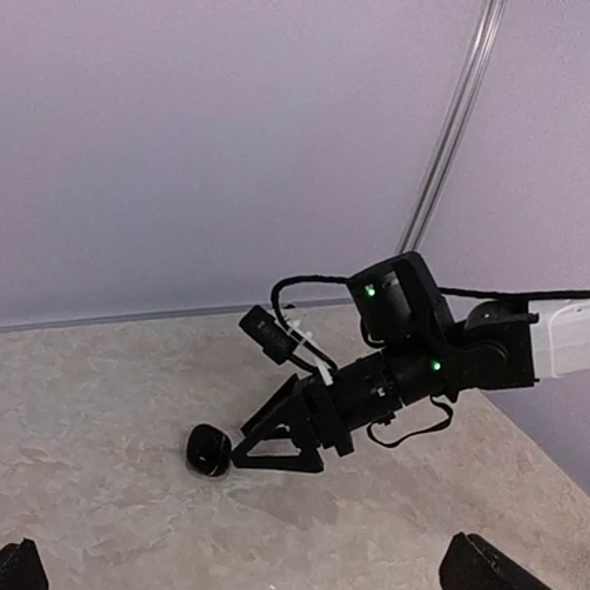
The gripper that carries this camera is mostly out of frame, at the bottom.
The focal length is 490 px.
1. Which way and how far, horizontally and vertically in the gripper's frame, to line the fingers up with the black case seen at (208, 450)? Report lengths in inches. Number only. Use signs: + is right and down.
-1.0, 8.6
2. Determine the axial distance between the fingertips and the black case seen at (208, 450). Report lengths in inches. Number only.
11.9
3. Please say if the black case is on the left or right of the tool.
left
